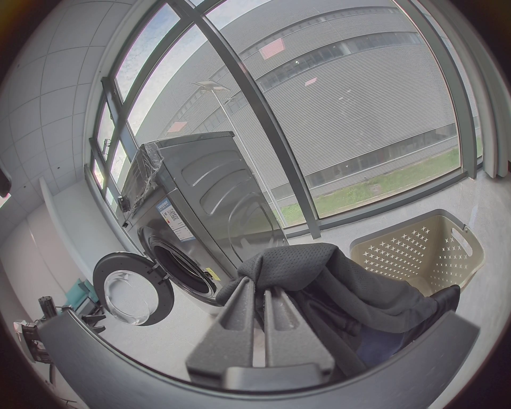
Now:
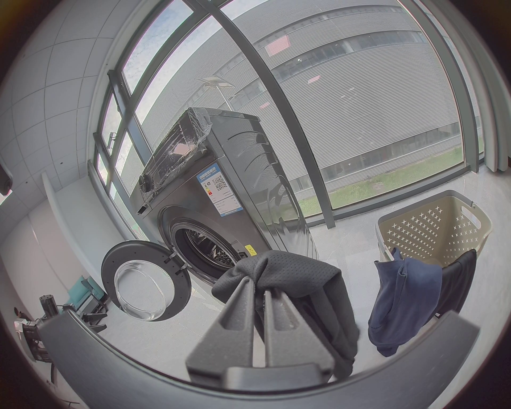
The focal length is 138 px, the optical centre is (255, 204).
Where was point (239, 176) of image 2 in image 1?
[192, 206]
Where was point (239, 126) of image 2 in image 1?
[201, 150]
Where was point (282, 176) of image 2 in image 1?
[253, 193]
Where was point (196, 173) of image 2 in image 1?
[155, 204]
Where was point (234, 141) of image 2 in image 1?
[191, 169]
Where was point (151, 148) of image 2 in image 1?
hidden
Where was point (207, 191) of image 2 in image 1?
[166, 219]
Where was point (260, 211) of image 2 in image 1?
[217, 237]
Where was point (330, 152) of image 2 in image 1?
[316, 161]
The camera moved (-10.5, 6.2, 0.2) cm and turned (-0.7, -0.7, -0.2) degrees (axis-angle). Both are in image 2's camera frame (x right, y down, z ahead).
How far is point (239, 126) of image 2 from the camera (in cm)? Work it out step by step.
In image 1: (201, 150)
Lens distortion: too large to triangulate
Estimated depth ≈ 36.9 cm
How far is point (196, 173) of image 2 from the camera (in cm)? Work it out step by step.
In image 1: (155, 204)
Lens distortion: too large to triangulate
Estimated depth ≈ 28.5 cm
